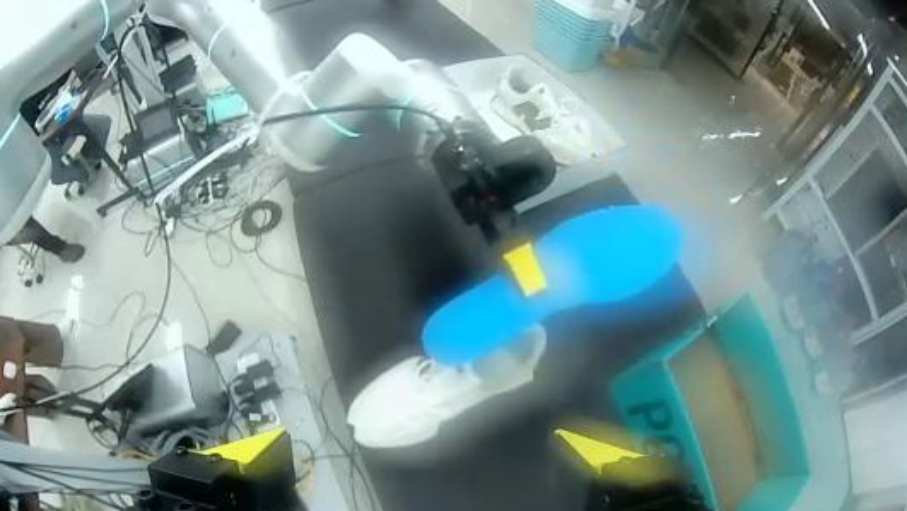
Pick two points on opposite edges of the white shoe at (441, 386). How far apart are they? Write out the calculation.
Actual span ~ 27.6 cm
Endpoints: (353, 431), (544, 336)
Span in pixels = sqrt((544 - 353)**2 + (431 - 336)**2) = 213 px
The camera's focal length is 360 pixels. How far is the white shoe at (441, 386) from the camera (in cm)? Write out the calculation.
Distance from the camera = focal length * actual span / span in pixels = 360 * 27.6 / 213 = 46.6 cm
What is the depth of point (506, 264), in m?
0.297
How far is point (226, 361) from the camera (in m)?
1.168
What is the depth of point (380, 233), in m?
0.626
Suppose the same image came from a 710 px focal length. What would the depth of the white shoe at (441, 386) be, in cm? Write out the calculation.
Distance from the camera = focal length * actual span / span in pixels = 710 * 27.6 / 213 = 92.0 cm
